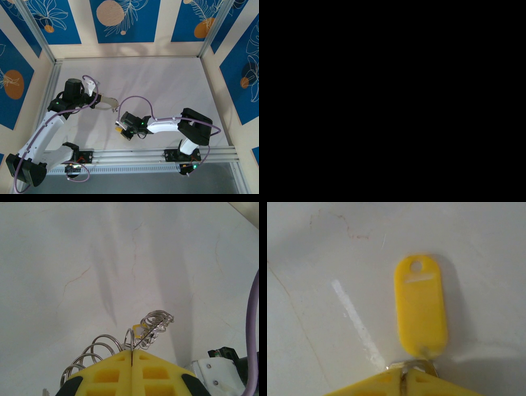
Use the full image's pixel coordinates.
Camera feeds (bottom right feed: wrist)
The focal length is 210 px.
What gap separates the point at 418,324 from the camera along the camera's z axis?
96 millimetres

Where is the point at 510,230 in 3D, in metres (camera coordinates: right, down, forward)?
(0.051, -0.031, 0.092)

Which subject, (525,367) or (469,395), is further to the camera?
(525,367)

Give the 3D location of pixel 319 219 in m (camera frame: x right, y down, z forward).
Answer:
(-0.042, -0.044, 0.114)

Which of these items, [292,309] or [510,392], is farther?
[292,309]

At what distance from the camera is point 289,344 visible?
11.4 centimetres

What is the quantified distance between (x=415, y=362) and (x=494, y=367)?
36 millimetres

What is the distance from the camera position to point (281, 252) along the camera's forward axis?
0.119m

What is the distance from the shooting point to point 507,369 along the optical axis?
0.088 m

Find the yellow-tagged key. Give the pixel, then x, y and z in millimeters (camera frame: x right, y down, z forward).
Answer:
[420,309], at (11, 5, 96)

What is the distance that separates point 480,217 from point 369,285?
6.2cm

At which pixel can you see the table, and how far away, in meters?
[507, 241], 0.092 meters

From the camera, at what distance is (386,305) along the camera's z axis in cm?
10.3

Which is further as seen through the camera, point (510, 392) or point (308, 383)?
point (308, 383)

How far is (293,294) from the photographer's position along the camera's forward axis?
4.53 inches

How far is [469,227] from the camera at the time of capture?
0.096 meters

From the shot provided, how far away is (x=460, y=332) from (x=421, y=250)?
1.69 inches

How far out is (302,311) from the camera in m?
0.113

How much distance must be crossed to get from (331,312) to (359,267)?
0.092ft
